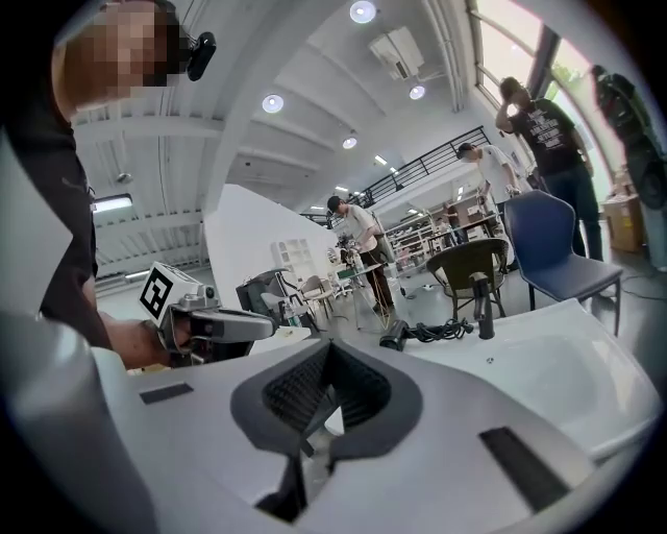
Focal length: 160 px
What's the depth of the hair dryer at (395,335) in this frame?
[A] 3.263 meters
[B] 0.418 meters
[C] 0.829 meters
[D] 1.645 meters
B
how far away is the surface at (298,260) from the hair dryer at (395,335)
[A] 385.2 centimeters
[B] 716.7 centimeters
A
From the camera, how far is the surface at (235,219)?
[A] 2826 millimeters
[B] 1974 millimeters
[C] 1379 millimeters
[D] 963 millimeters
A
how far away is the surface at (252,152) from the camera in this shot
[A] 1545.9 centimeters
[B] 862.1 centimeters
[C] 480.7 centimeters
C
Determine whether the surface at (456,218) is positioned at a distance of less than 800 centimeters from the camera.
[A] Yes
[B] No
A
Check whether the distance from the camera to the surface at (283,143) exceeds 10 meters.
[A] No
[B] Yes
A
